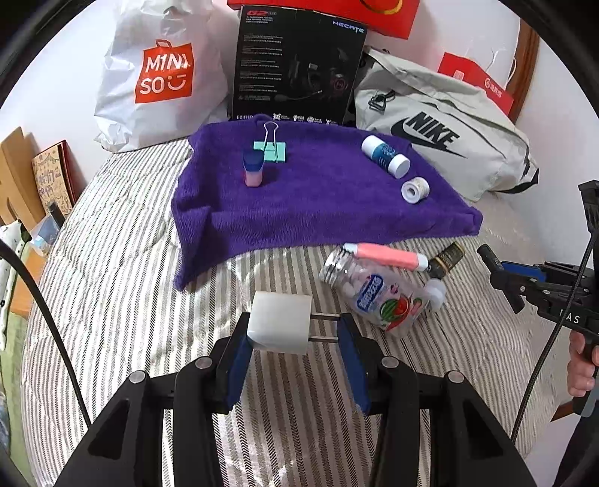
Along the viewing direction, how far away is the purple towel at (318, 199)? Answer in centimeters.
Answer: 23.9
Kindly provide the distance between the striped bed at (124, 270) and the white charger plug at (281, 328). Answer in centimeters.
Answer: 15.8
Depth estimate for the white charger plug at (281, 328), please. Answer in centimeters.
Answer: 10.0
closer one? pixel (344, 103) / pixel (226, 303)
Answer: pixel (226, 303)
What's the depth of the striped bed at (124, 270) in this frame? Answer in centimeters.
Answer: 16.1
Pixel (353, 419) — depth? Answer in centimeters.
Answer: 12.0
Please report the distance between the lens and pixel (115, 293). Answer in centimeters.
Answer: 14.6
Given 20 centimetres, is pixel (360, 144) nearer the camera than that?
Answer: no
